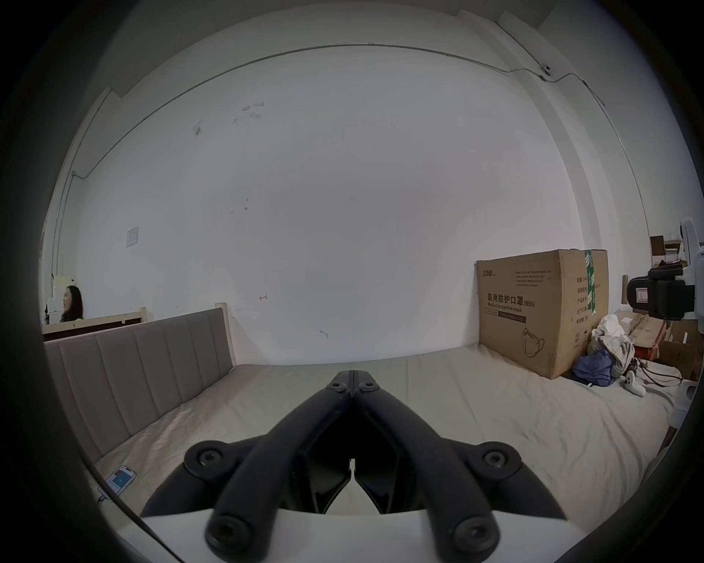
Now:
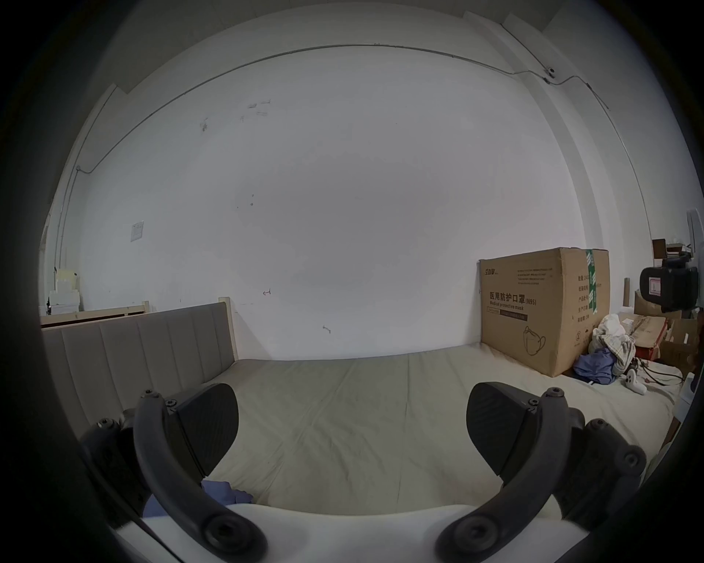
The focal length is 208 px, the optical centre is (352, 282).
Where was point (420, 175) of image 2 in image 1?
[416, 175]
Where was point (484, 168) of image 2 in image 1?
[481, 168]
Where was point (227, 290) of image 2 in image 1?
[223, 296]
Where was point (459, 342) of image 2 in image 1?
[457, 344]
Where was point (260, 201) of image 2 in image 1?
[255, 205]
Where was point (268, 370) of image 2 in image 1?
[266, 376]
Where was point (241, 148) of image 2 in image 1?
[235, 151]
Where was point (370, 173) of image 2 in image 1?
[365, 174]
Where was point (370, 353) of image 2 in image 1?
[368, 356]
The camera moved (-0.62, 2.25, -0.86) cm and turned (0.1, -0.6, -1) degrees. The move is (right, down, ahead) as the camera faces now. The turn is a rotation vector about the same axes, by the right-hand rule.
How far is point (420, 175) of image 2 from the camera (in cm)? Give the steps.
Same point in image 1: (416, 175)
Lens distortion: too large to triangulate
Estimated depth ≈ 110.8 cm
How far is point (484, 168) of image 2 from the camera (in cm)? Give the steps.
Same point in image 1: (481, 168)
Lens distortion: too large to triangulate
Estimated depth ≈ 109.5 cm
